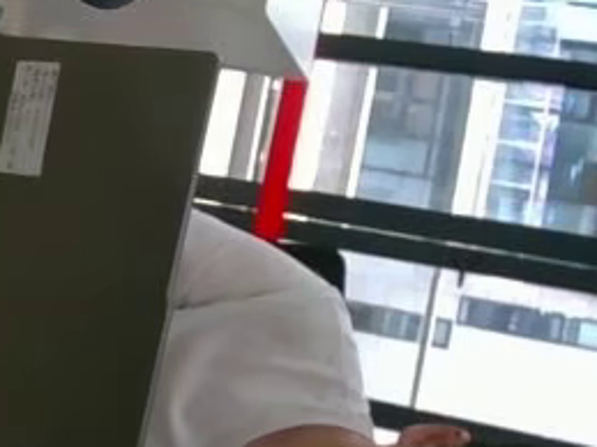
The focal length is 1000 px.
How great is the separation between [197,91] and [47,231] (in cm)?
9.2

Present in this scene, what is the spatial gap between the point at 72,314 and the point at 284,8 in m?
0.212

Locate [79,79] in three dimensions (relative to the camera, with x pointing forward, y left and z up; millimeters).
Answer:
(440, 99, 65)

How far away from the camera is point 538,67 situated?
7.110 feet

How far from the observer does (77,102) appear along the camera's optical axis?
0.439 metres

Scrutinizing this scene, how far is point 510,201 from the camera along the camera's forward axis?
7.087 feet

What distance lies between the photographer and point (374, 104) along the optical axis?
87.69 inches

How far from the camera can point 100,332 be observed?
0.428m

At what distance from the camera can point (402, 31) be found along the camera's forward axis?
2.228 metres

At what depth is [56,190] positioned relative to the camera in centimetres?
43.8

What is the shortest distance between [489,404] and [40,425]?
1.805 meters

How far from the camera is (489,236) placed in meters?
2.158

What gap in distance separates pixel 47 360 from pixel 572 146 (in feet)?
6.053

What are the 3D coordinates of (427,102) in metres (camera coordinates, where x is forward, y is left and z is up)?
(2.207, -0.262, 0.259)

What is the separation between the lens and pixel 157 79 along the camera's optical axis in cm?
43.3

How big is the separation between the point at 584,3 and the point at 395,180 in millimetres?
518

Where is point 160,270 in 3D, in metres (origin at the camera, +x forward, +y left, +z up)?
(0.426, 0.060, -0.020)
